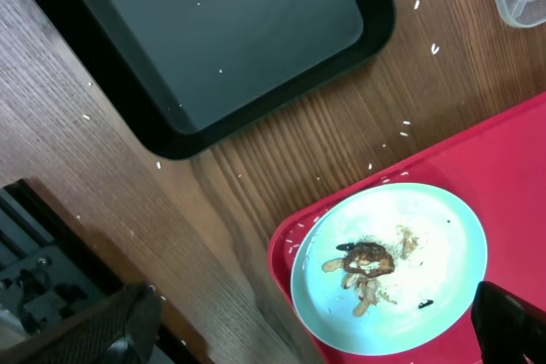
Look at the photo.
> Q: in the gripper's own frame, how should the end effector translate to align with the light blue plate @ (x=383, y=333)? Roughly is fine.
right: 3 inches, then down: 8 inches
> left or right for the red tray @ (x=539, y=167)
right
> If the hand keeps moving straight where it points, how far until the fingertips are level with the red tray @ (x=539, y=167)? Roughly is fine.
around 8 inches
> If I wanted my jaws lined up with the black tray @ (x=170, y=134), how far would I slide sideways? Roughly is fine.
left: 4 inches
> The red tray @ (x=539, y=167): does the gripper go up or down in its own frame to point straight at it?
down
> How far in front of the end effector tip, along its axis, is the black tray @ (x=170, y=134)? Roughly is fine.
around 7 inches
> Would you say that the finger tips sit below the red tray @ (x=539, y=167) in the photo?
yes
